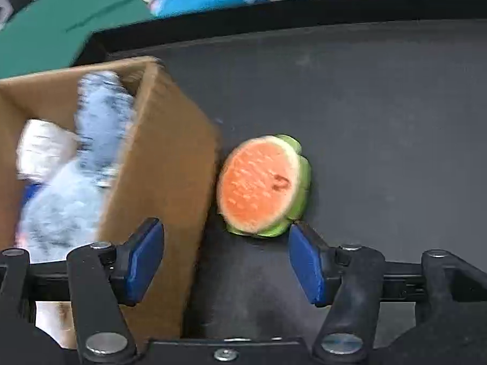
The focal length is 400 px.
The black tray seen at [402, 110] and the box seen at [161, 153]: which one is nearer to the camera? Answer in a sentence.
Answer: The box is nearer.
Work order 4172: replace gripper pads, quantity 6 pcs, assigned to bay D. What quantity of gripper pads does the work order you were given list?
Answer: The work order lists 6 pcs of gripper pads.
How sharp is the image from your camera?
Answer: The image is rather soft and low in resolution, with blurring noticeable on the left side.
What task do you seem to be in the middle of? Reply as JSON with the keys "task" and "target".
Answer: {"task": "approaching an object, likely to pick it up", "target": "round item with an orange-red face and a green edge"}
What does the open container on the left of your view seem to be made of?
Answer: It seems to be made of brown cardboard.
